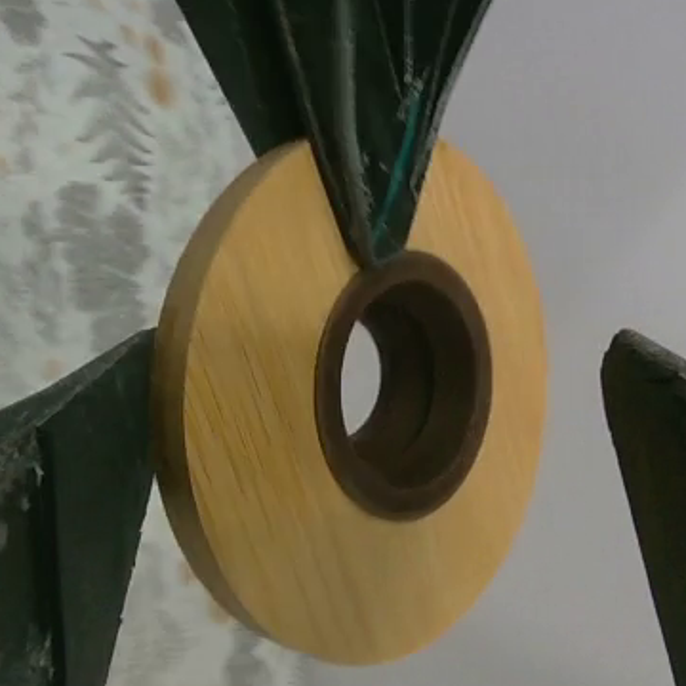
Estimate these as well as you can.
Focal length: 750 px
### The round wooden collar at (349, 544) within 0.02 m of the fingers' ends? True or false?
False

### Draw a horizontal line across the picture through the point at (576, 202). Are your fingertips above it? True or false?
False

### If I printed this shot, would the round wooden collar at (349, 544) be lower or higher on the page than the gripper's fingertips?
Lower

